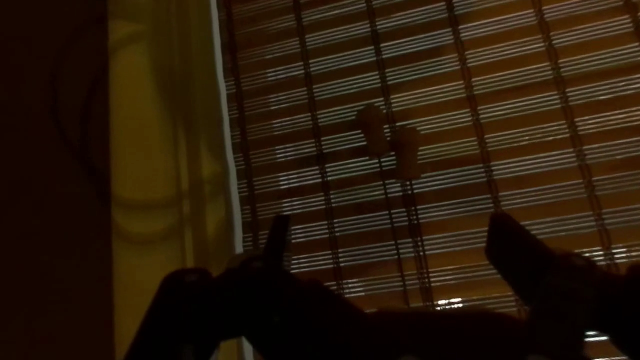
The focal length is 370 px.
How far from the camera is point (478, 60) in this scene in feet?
0.812

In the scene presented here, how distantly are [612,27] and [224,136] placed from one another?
26.5 cm

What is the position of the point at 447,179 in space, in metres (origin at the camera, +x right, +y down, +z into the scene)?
(0.083, -0.001, 0.243)

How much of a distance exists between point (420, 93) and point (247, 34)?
139 millimetres

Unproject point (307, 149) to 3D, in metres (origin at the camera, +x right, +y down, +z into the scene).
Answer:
(-0.011, -0.023, 0.264)

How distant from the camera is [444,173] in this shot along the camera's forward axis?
0.801 ft

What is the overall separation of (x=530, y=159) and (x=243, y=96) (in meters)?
0.204

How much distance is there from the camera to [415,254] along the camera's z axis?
0.241 m

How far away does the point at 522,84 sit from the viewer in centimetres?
24.1

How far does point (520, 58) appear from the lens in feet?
0.796

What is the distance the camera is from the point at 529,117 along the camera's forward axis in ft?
0.780

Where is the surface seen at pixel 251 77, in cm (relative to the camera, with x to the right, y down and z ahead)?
(-5.4, -7.9, 27.8)

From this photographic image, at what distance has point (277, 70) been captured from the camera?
27.5cm

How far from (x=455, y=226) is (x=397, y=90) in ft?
0.331

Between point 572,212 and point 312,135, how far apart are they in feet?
0.571

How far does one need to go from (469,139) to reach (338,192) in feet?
0.309

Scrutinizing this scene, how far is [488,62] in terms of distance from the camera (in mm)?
246

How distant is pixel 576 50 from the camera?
0.776 ft
